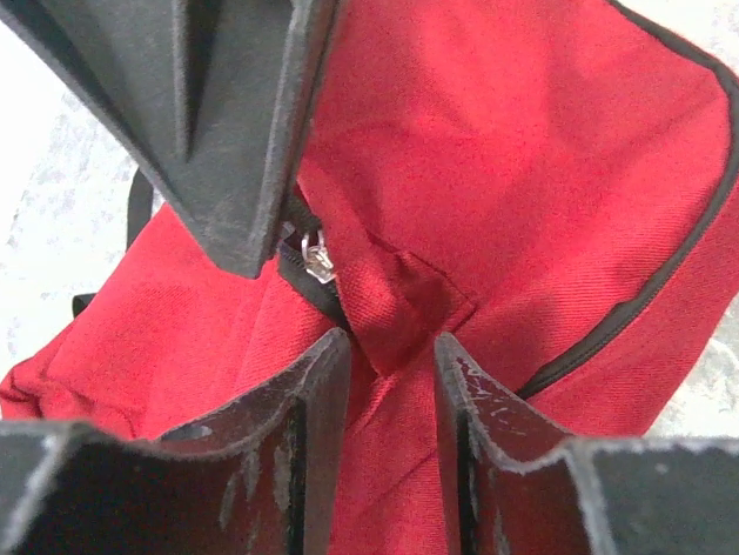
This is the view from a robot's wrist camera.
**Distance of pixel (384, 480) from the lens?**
approximately 0.181 metres

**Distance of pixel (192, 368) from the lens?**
approximately 0.249 metres

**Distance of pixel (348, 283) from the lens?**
approximately 0.162 metres

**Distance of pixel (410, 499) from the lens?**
approximately 0.179 metres

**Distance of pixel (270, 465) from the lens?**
approximately 0.065 metres

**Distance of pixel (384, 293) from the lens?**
approximately 0.166 metres

